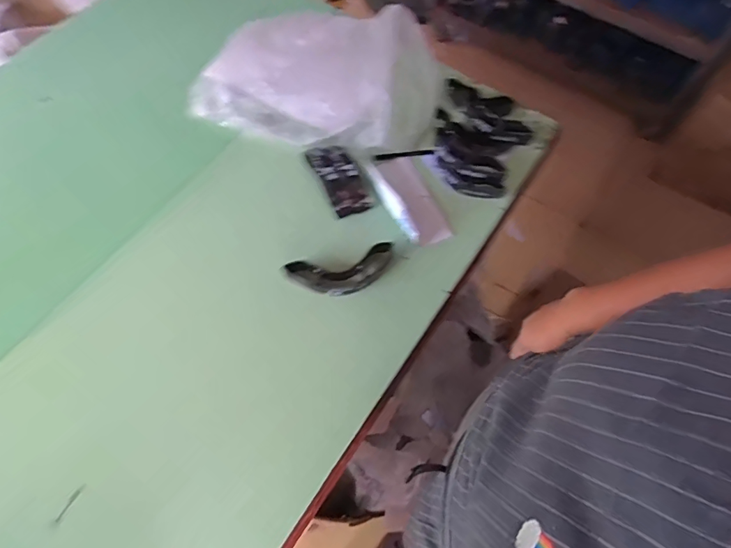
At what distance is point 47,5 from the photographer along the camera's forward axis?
203.1cm

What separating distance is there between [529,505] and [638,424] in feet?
0.242

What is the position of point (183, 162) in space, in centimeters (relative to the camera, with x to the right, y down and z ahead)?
(-34.9, -21.6, 94.4)

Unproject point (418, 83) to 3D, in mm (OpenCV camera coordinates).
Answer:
(115, -403, 991)

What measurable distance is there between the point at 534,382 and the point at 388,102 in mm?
652

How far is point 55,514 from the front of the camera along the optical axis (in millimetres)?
691

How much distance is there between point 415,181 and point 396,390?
39.1 centimetres

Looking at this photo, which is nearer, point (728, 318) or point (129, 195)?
point (728, 318)

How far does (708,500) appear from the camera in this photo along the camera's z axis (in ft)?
0.561

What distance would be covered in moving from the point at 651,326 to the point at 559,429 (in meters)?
0.078

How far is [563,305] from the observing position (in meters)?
0.559

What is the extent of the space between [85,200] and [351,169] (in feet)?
1.601

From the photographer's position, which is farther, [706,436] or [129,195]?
[129,195]

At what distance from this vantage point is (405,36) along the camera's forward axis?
3.093 feet

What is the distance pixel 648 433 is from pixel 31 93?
111.2 centimetres

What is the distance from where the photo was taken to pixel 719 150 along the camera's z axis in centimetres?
145.7

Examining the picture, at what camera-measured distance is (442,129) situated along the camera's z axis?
2.918ft

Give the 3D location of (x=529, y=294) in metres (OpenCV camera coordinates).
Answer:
(0.573, 0.071, 1.597)

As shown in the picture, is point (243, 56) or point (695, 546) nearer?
point (695, 546)

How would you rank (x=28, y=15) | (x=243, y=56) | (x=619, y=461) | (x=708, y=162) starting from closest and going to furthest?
(x=619, y=461), (x=243, y=56), (x=708, y=162), (x=28, y=15)

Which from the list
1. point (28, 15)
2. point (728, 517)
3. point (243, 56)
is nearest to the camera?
point (728, 517)

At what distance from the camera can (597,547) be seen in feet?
0.677

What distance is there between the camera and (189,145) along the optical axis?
947 millimetres
